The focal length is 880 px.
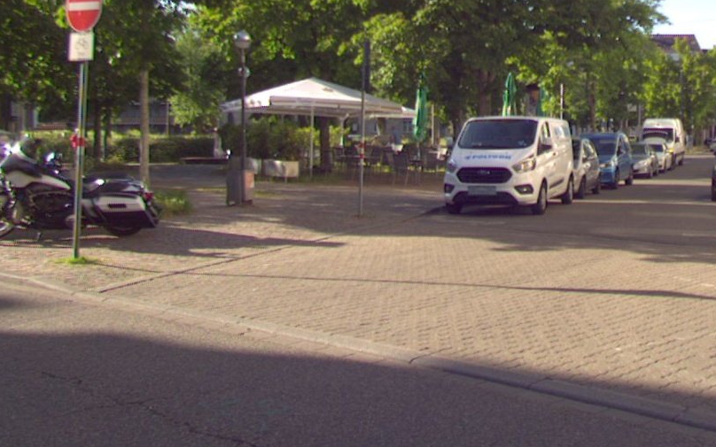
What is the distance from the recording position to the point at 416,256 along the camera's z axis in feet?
35.4

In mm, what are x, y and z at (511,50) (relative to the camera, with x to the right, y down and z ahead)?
(4096, -4508, 23230)

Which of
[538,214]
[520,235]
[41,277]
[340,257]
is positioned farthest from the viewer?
[538,214]

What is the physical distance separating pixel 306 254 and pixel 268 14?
18420 mm

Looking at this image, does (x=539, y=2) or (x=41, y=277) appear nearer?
(x=41, y=277)

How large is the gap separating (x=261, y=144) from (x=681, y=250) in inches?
714

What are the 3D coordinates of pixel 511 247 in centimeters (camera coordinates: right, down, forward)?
(203, 32, 1160)

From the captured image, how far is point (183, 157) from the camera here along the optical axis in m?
38.5

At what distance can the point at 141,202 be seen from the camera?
43.4ft

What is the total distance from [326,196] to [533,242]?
841 centimetres

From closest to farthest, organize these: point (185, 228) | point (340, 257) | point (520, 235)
point (340, 257), point (520, 235), point (185, 228)

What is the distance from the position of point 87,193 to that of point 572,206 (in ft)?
30.3

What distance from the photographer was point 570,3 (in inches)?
922

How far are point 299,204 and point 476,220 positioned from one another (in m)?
3.89

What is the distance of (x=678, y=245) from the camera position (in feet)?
36.1

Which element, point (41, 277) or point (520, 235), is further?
point (520, 235)

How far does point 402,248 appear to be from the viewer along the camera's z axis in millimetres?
11575

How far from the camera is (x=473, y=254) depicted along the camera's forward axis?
35.5ft

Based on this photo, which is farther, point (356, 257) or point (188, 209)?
point (188, 209)

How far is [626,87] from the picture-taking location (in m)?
47.2

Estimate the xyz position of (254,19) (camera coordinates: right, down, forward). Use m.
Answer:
(-3.40, -6.71, 30.63)

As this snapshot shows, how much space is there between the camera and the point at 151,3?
52.8ft

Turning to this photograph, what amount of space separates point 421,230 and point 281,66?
109 ft
